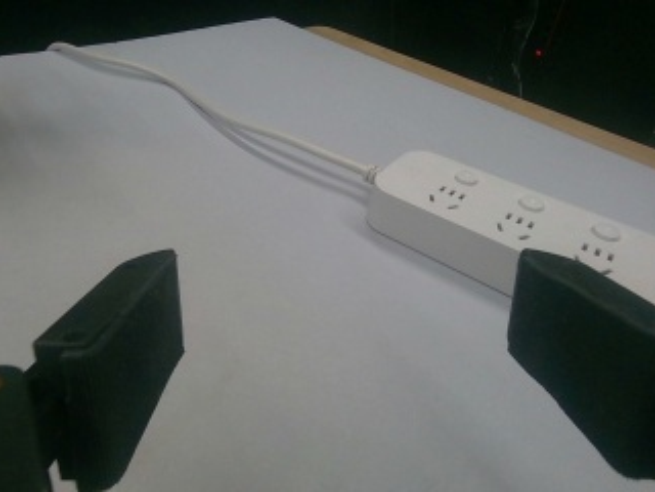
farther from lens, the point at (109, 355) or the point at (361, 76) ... point at (361, 76)
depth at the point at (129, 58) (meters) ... 0.490
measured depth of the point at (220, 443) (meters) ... 0.172
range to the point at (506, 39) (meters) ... 1.847
